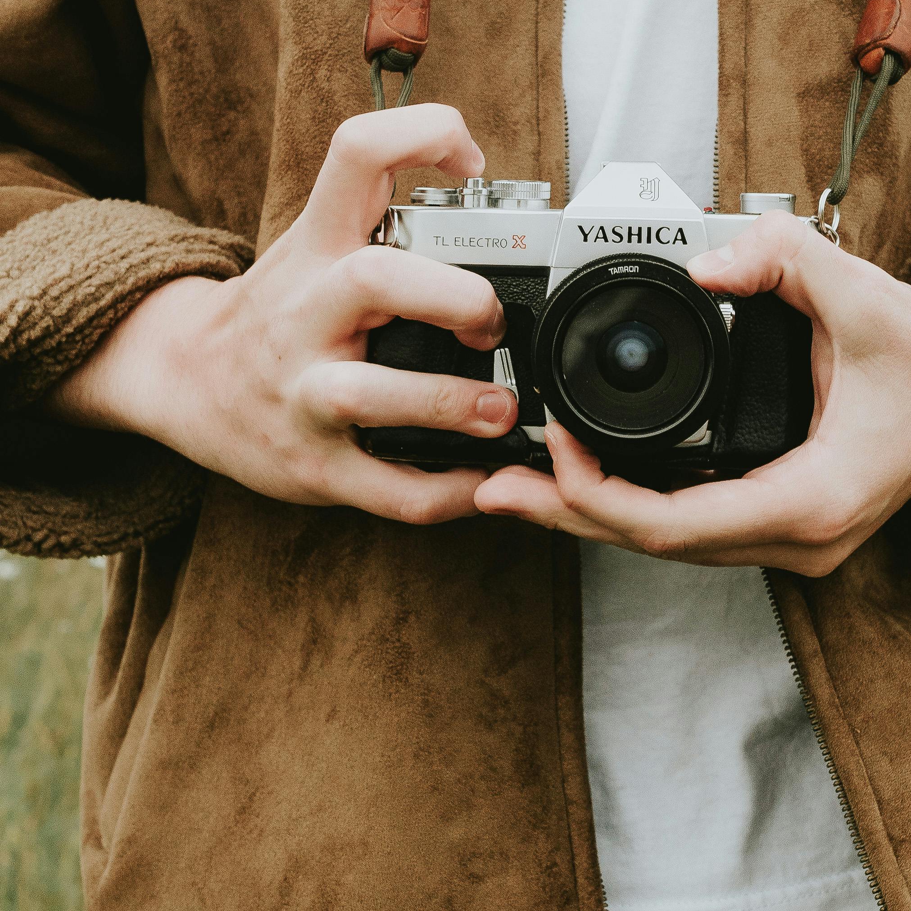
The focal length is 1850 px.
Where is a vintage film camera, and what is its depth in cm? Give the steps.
Location: (604, 327)
Endpoints: (375, 238), (811, 391)
Size in pixels = sqrt((811 - 375)**2 + (391 - 238)**2) = 462 px
Real size ~ 14.7 cm
Distance = focal length * real size / size in pixels = 1850 * 14.7 / 462 = 58.9 cm
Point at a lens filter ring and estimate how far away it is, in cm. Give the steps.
Location: (631, 354)
Endpoints: (609, 256), (654, 450)
Size in pixels = sqrt((654 - 609)**2 + (450 - 256)**2) = 199 px
Real size ~ 6.2 cm
Distance = focal length * real size / size in pixels = 1850 * 6.2 / 199 = 57.6 cm
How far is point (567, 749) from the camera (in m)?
0.611
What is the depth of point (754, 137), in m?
0.636
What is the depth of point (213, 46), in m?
0.675
